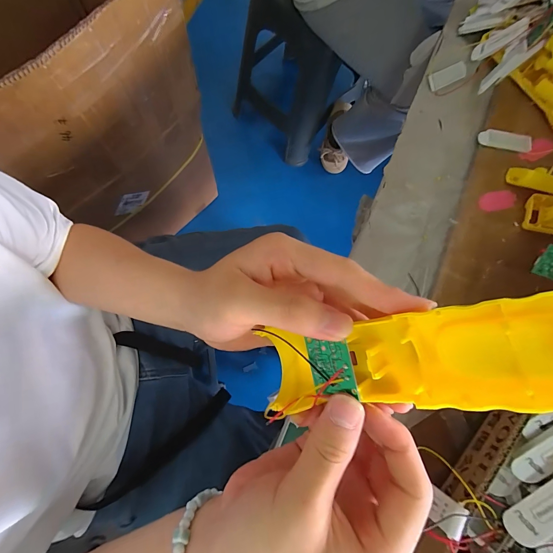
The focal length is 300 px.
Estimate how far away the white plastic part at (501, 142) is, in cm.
36.7
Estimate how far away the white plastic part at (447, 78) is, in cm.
40.1
